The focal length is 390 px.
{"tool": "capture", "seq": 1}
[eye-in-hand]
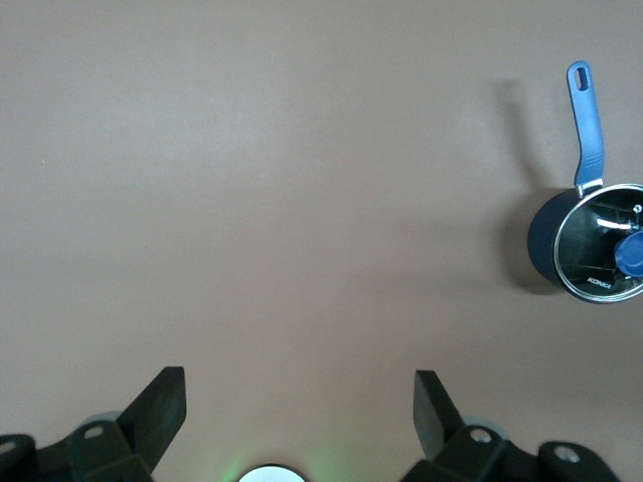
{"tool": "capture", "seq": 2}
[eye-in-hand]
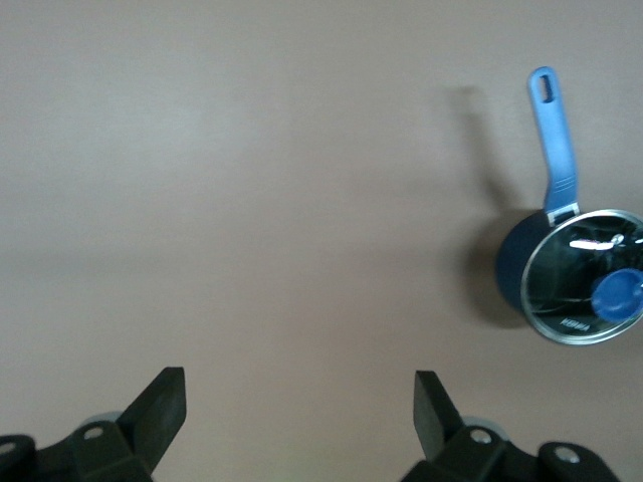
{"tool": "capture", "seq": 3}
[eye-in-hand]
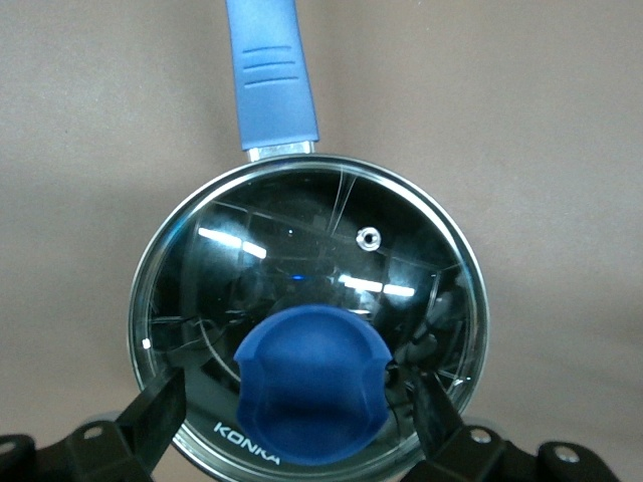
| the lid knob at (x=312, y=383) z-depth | 14.0 centimetres |
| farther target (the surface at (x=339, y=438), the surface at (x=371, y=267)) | The surface at (x=371, y=267) |
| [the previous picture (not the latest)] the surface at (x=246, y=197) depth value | 52.0 centimetres |
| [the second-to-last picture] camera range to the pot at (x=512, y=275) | 49.3 centimetres |
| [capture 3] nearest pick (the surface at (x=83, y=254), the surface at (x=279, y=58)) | The surface at (x=279, y=58) |
